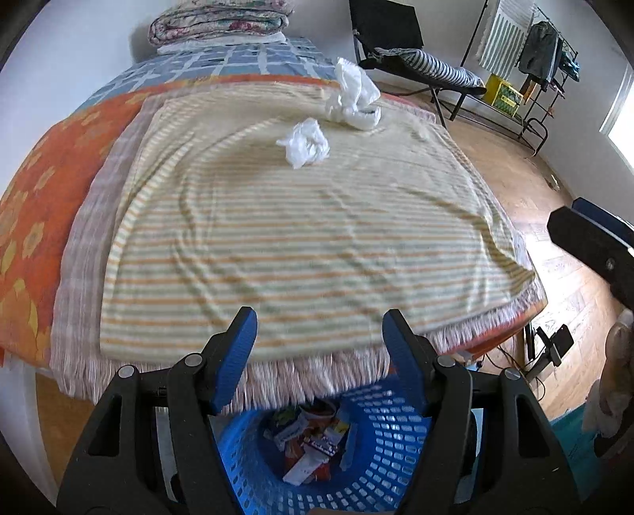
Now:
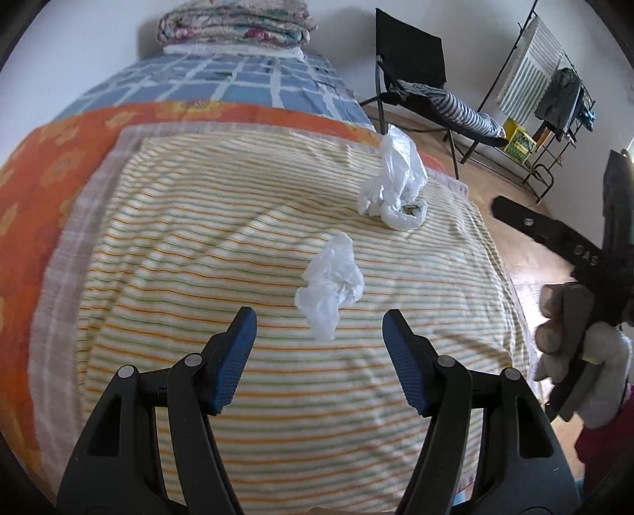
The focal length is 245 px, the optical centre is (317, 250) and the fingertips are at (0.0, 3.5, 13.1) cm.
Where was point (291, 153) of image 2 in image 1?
[277, 95]
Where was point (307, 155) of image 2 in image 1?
[289, 96]
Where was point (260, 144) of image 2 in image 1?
[253, 92]
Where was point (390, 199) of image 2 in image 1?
[347, 104]
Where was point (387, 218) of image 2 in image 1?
[347, 116]
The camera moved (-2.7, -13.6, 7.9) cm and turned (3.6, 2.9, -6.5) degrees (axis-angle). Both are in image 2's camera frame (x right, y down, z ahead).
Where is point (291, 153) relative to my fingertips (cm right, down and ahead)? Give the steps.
Same point in image 1: (277, 95)
Lens distortion: too large to triangulate
Depth ≈ 31.7 cm
Right of the camera ≈ -3.6 cm
Down from the camera ≈ -13.4 cm
From the fingertips = (right, down, depth) - fingertips = (-3.6, -13.4, 31.7) - (0.0, 3.5, 13.1) = (-3.6, -16.9, 18.6) cm
If I closed now, would that point be between the fingertips? no
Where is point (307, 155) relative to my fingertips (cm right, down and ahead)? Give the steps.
Same point in image 1: (289, 96)
Lens distortion: too large to triangulate
Depth ≈ 32.5 cm
Right of the camera ≈ -1.5 cm
Down from the camera ≈ -13.3 cm
From the fingertips = (right, down, depth) - fingertips = (-1.5, -13.3, 32.5) - (0.0, 3.5, 13.1) = (-1.5, -16.8, 19.4) cm
If I closed now, would that point be between the fingertips? no
